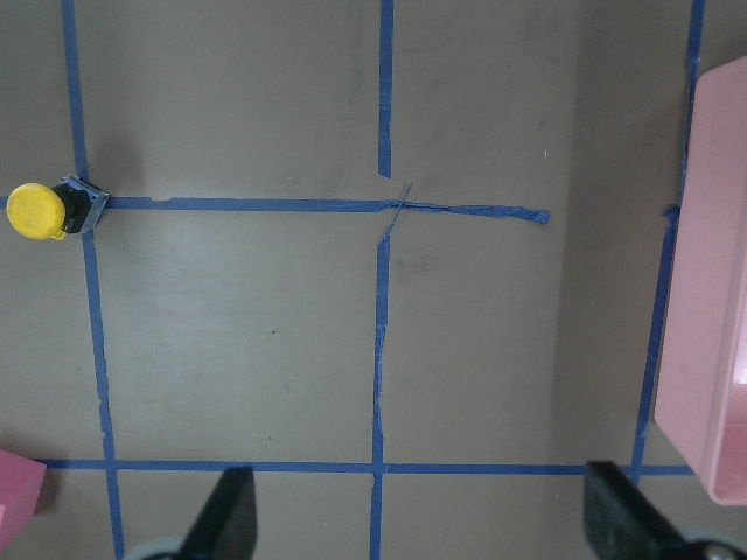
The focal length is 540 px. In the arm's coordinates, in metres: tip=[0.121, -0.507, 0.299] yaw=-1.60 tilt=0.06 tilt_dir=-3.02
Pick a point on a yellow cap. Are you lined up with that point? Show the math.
Yellow cap: pixel (35, 209)
Where the gripper would land: (389, 293)
Offset right in the image ≈ -0.239 m
Offset up in the image ≈ 0.079 m
Image right, in the arm's axes = (cos(yaw), sin(yaw)) = (cos(-1.60), sin(-1.60)) = (-0.029, -1.000)
Image up, in the arm's axes = (-sin(yaw), cos(yaw)) = (1.000, -0.029)
Move = offset right × image right + offset up × image up = -0.239 × (-0.029, -1.000) + 0.079 × (1.000, -0.029) = (0.086, 0.237) m
Goal = tip + move = (0.121, -0.507) + (0.086, 0.237) = (0.207, -0.270) m
Distance to move = √(0.086² + 0.237²) = 0.252 m
Lined up (within 0.02 m)? 0.252 ≥ 0.02, so no
